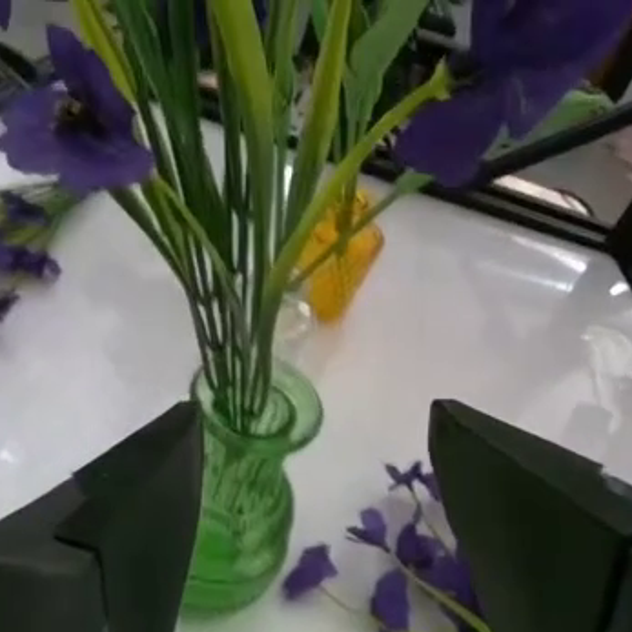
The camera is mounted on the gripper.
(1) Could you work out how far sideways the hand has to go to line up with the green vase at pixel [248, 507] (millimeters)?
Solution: 15 mm to the left
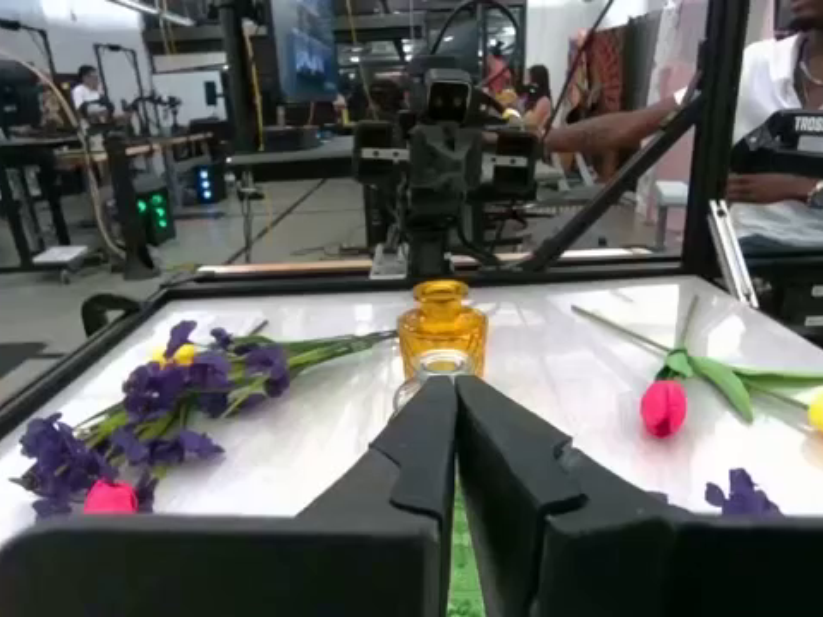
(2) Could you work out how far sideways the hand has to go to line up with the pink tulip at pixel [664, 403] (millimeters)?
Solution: 177 mm to the right
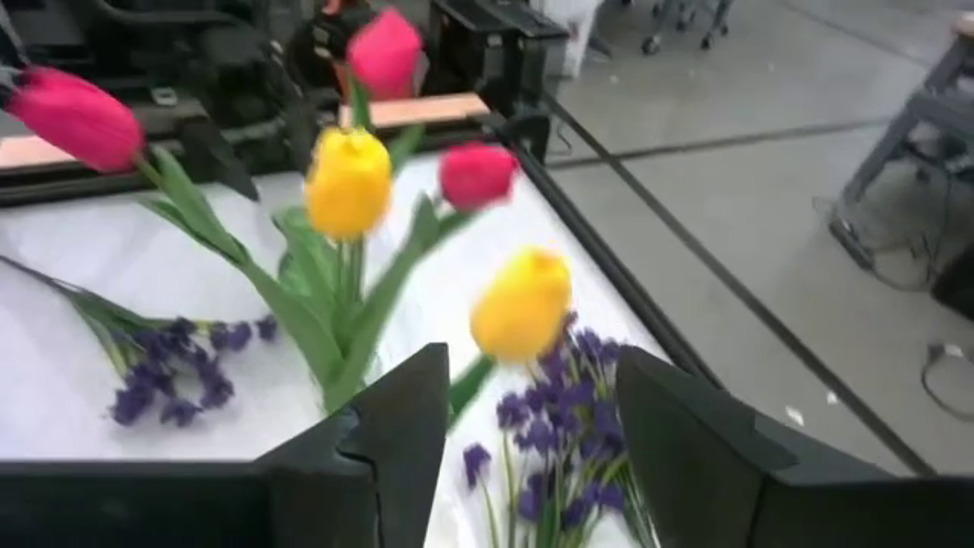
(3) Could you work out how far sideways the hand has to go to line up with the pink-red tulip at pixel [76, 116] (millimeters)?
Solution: 199 mm to the left
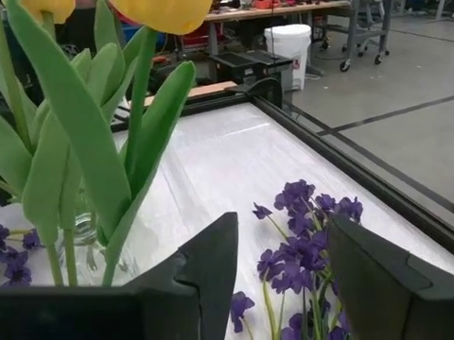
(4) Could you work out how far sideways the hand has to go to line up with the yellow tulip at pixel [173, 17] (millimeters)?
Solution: 33 mm to the left
